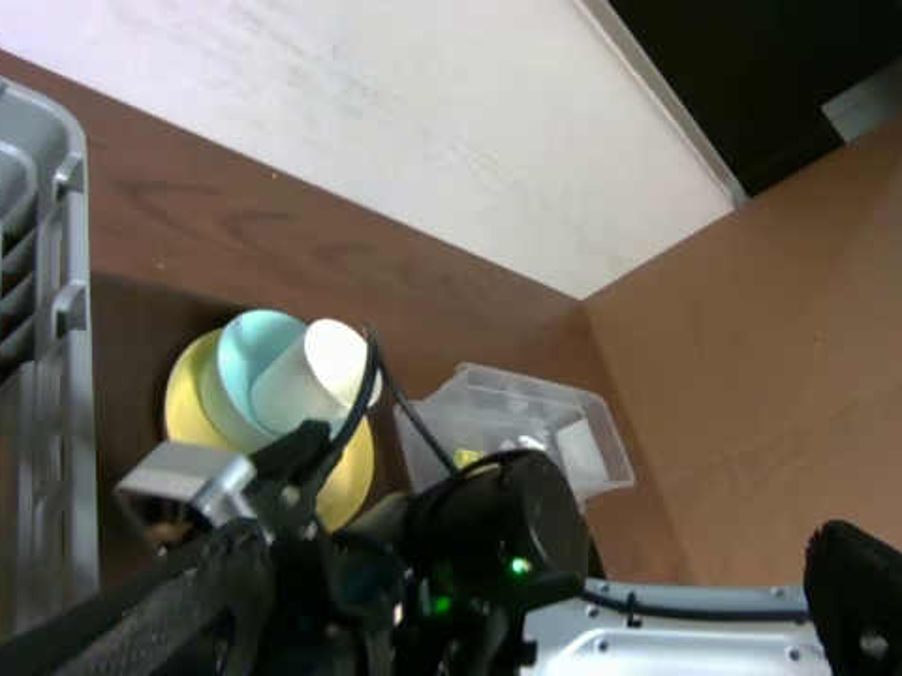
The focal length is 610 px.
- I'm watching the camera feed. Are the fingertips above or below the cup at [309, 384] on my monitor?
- below
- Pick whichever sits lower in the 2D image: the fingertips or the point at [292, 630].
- the point at [292, 630]
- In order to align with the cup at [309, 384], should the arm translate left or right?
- left
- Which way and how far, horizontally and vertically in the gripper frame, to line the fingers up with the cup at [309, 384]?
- left: 0.165 m, then down: 0.156 m
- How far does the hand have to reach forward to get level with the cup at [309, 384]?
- 0.319 m
